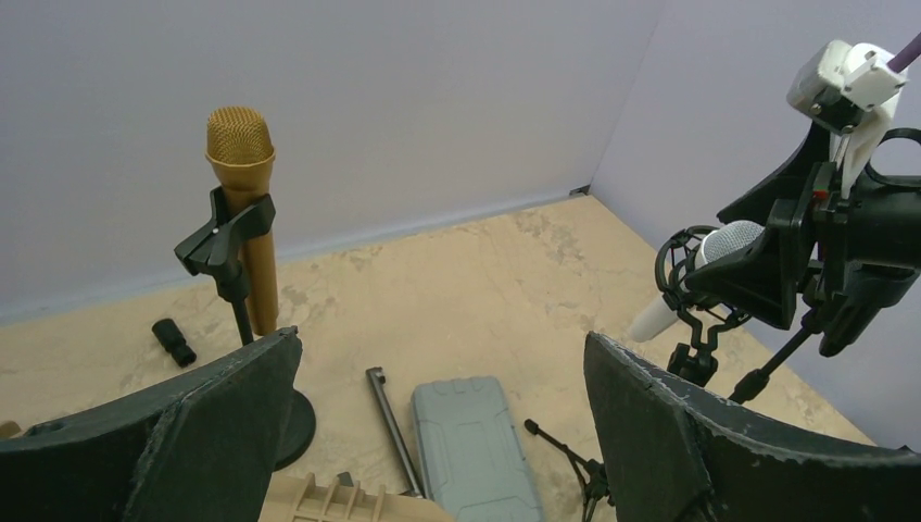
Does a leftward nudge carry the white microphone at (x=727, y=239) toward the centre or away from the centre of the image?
Toward the centre.
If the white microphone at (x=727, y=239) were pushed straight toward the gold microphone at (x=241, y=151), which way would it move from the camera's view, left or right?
Left.
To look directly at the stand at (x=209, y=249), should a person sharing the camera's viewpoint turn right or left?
Left.
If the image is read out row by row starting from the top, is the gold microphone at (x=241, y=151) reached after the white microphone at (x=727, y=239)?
No.
